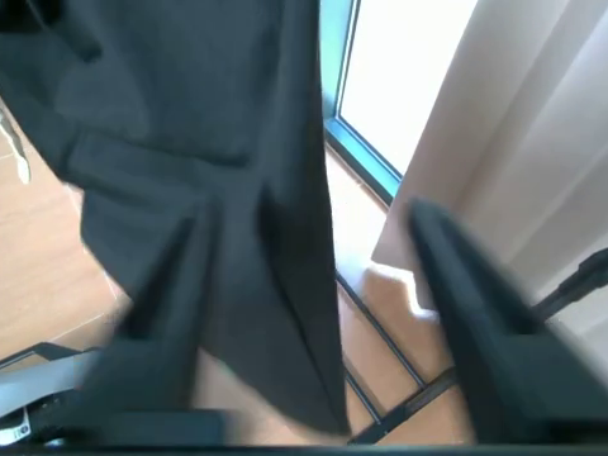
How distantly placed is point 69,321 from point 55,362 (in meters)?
0.32

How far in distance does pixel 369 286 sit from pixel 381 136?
0.56 m

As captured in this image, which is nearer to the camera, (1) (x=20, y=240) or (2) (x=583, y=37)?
(2) (x=583, y=37)

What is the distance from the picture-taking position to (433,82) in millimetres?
1185

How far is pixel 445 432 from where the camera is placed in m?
1.11

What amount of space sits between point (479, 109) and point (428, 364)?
29.06 inches

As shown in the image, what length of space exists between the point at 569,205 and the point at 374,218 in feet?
2.45

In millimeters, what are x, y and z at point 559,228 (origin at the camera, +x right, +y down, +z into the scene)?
(500, 1, 818)

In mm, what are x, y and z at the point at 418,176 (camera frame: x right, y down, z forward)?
(299, -134, 1087)

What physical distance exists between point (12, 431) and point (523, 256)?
114.3cm

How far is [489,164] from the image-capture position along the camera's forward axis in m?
0.89

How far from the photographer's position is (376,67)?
1.36 m

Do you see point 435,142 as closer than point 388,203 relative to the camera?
Yes

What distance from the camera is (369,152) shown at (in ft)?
5.10

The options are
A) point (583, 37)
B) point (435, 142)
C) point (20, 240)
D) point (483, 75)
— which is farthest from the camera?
point (20, 240)

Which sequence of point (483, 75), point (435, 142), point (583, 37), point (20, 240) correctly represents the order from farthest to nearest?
point (20, 240) → point (435, 142) → point (483, 75) → point (583, 37)

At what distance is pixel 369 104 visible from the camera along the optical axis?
147.9 cm

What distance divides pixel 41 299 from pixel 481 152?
1264 mm

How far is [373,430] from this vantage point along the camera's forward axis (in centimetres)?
108.8

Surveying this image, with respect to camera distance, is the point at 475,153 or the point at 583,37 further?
the point at 475,153

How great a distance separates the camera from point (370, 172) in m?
1.50

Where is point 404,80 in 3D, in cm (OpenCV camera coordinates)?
(31.1, -45.9, 128.3)

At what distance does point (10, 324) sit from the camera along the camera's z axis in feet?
3.66
